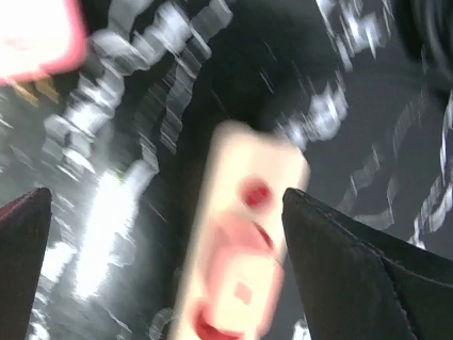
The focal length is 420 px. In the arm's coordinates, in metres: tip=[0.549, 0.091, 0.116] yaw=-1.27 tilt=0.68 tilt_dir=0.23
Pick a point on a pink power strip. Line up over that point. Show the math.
Pink power strip: at (231, 282)
Where the gripper would land: (157, 142)
Gap right in the picture ≈ 0.031 m
Gap up in the picture ≈ -0.052 m
Picture right, in the arm's axes = (cos(yaw), sin(yaw)) = (cos(-1.27), sin(-1.27)) = (0.296, -0.955)
Picture up, in the arm's axes = (-sin(yaw), cos(yaw)) = (0.955, 0.296)
Move = gap right × picture right + gap up × picture up = 0.031 × (0.296, -0.955) + (-0.052) × (0.955, 0.296) = (-0.040, -0.045) m
Target = tip + move = (0.549, 0.091) + (-0.040, -0.045) = (0.509, 0.046) m
Distance to move = √((-0.040)² + (-0.045)²) = 0.060 m
Lined up before the move (within 0.02 m)? 0.060 ≥ 0.02, so no
